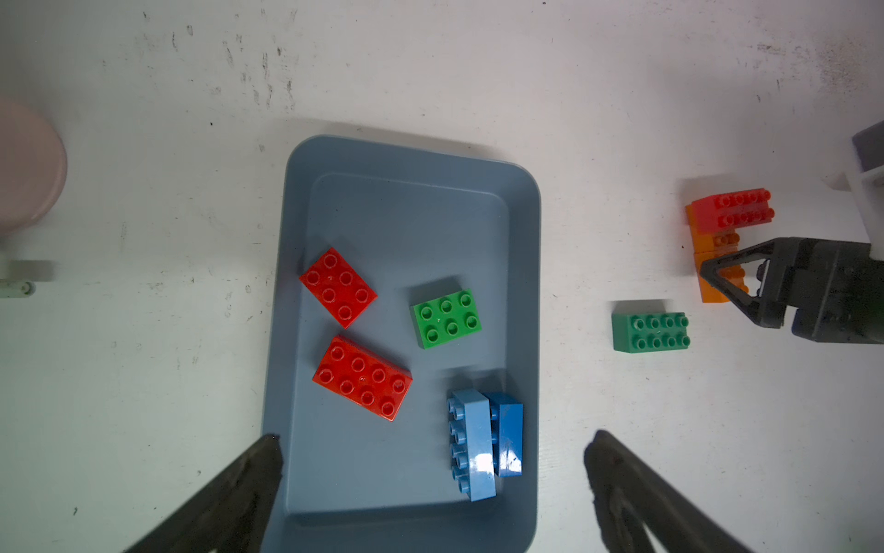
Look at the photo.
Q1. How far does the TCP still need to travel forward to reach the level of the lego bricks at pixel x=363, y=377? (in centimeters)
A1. 10.1 centimeters

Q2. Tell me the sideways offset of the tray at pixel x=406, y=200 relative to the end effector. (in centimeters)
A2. 2.6 centimeters to the left

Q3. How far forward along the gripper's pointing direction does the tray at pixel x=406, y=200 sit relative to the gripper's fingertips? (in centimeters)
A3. 19.4 centimeters

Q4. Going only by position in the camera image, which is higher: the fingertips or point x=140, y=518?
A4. The fingertips

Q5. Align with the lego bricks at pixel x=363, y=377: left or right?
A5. Left

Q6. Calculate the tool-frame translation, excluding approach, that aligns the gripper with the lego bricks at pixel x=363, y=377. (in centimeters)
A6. 5.2 centimeters to the left; 7.2 centimeters down

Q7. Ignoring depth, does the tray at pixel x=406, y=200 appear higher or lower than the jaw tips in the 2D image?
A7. Higher

